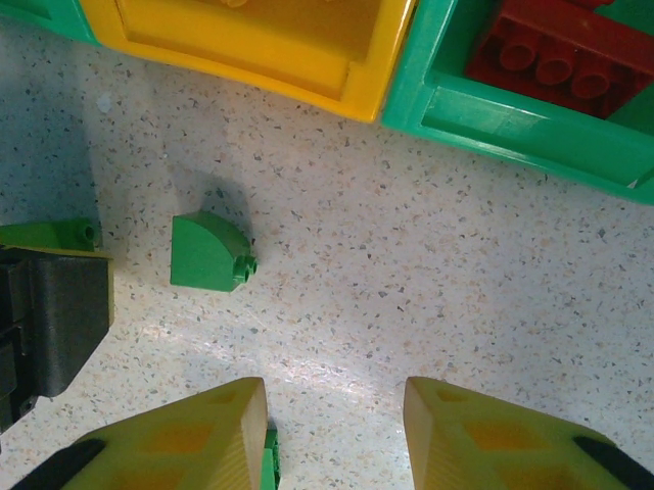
If the image is read out row by row starting from the top, is the red lego located at 553,51 reached after the small green plastic brick located at 212,259? no
If a pan meant to centre the red lego located at 553,51 went the wrong way, which edge of the view would the red lego located at 553,51 drift toward, right or left? right
Suppose someone rolled the red lego located at 553,51 directly at the small green plastic brick located at 212,259. Would it head toward the right or left of the photo? left
